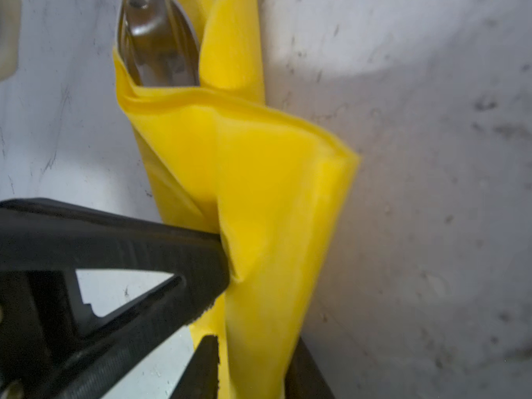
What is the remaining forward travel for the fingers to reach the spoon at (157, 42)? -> 0.042 meters ahead.
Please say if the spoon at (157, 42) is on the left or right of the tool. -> For the spoon at (157, 42), it's left.
